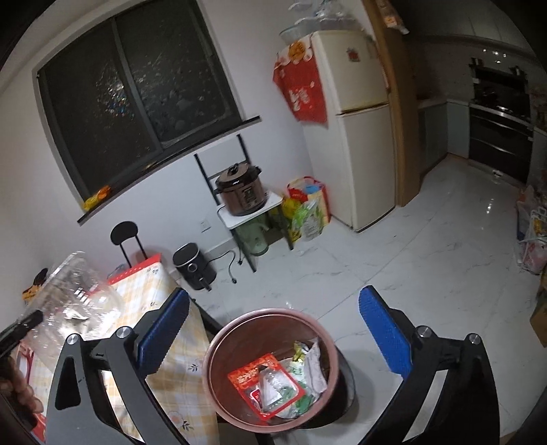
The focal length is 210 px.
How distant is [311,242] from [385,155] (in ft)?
2.745

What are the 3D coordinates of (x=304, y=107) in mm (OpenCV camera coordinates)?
(211, -788, 1214)

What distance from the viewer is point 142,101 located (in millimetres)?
1085

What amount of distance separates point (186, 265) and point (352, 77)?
1586 mm

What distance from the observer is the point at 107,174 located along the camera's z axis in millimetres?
1167

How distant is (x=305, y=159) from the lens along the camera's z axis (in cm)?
170.4

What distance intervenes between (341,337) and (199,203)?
129.4 centimetres

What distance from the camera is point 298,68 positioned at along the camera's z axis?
1.014 meters

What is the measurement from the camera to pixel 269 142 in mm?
1523

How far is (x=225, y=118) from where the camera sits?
1.437 meters

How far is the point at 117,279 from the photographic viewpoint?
63.4 centimetres

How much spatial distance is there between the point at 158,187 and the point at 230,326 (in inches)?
49.27

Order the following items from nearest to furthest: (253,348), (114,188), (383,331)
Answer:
(383,331), (253,348), (114,188)

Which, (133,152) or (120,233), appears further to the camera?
(133,152)

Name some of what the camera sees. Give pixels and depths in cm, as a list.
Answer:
- bin (269,369): 40.8 cm
- table (177,372): 31.7 cm

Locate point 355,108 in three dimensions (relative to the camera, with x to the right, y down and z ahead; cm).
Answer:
(46.8, -67.5, 98.8)

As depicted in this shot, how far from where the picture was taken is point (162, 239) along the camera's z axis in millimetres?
1479

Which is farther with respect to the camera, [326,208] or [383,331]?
[326,208]
